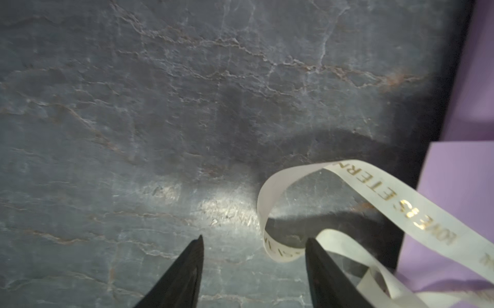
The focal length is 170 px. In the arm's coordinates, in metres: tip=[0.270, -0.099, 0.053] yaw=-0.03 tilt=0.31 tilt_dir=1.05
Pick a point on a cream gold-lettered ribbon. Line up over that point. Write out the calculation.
Cream gold-lettered ribbon: pixel (421, 218)
Where the gripper would land: (239, 208)
Offset right in the picture: about 0.119 m
Offset up in the picture: about 0.004 m
Picture right, in the arm's axes = (cos(yaw), sin(yaw)) = (cos(-0.03), sin(-0.03)) = (1.000, -0.030)
Picture up, in the arm's axes = (-sin(yaw), cos(yaw)) = (0.030, 1.000)
Move = offset right * picture right + offset up * picture up = 0.119 * (1.000, -0.030) + 0.004 * (0.030, 1.000) = (0.119, 0.000) m
New position = tip + move = (0.270, -0.099) + (0.119, 0.000) = (0.389, -0.099) m
Length of the move = sqrt(0.119^2 + 0.000^2) = 0.119 m
Lined up before moving (within 0.02 m)? 0.119 >= 0.02, so no
